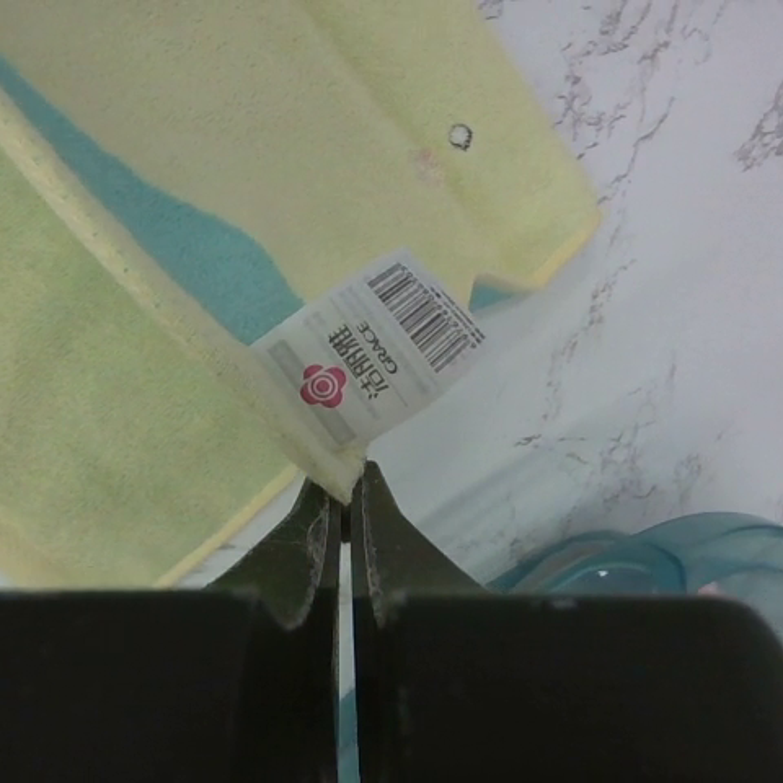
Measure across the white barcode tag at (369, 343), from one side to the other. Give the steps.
Actual span ≈ 3.0 cm
Edges: (333, 291), (417, 412)
Span in the image = √((417 − 333)² + (412 − 291)²) = 147 px
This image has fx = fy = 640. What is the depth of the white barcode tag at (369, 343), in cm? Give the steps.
Distance = focal length × actual span / span in the image = 640 × 3.0 / 147 = 13.1 cm
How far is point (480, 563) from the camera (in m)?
0.281
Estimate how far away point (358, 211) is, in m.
0.222
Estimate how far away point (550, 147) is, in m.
0.253
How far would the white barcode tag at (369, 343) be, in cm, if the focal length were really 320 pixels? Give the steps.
Distance = focal length × actual span / span in the image = 320 × 3.0 / 147 = 6.5 cm
